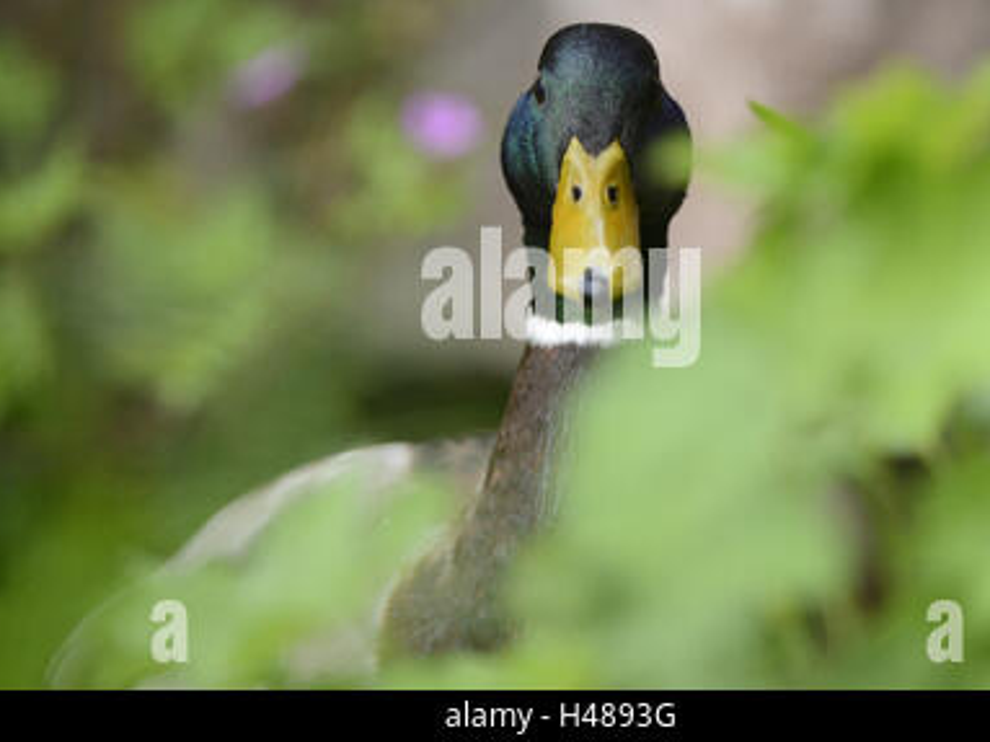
Give me the range from the camera to the mallard duck. Use metres. Leave out the unit. Answer: 0.610
If you stretched a string from point 843,296 straight to the mallard duck at 582,241, how long would it be (metres)? Leave out the unit. Answer: 0.221
What's the 3D distance point 789,177 to point 761,546 (metres)? Leave out the unit. Answer: 0.053
Would point 761,546 be more than 0.6 m from the camera in this shot? Answer: no
For this image, determine the depth of point 277,567. Use metres. Leave out the unit. Answer: 0.396
distance from camera to point 789,177 (metres)? Leave out the unit. Answer: 0.393
Need depth of point 843,296 from the camera. Use metres. Leave out the unit. Answer: 0.393
